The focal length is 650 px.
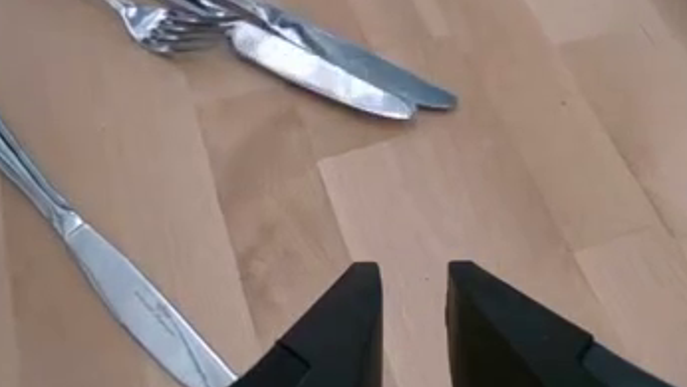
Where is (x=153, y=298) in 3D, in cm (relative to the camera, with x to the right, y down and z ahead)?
(-7.9, 4.4, 27.0)

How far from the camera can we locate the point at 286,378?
0.067m

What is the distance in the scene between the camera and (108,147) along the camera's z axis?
1.004 feet

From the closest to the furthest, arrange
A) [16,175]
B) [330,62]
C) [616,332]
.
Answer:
1. [616,332]
2. [16,175]
3. [330,62]

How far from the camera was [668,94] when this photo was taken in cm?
32.8

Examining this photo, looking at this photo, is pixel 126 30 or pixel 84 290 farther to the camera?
pixel 126 30

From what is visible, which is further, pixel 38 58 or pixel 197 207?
pixel 38 58

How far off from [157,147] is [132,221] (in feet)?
0.128

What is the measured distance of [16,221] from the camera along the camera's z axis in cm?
28.7

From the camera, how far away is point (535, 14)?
1.154 ft

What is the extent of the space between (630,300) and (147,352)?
0.202 meters

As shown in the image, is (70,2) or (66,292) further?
(70,2)

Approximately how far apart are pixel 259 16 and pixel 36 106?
120mm

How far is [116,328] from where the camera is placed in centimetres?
26.5

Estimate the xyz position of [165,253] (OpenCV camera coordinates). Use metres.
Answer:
(-0.077, 0.026, 0.282)

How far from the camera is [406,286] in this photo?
276 mm

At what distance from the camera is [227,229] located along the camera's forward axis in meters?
0.287

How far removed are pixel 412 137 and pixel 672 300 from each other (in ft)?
0.444

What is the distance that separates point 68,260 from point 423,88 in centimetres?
18.3

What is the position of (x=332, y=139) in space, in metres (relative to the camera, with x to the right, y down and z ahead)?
(-0.005, -0.026, 0.311)

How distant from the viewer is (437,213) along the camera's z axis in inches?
11.55

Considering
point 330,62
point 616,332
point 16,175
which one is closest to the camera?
point 616,332

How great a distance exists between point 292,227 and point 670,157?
0.605 feet
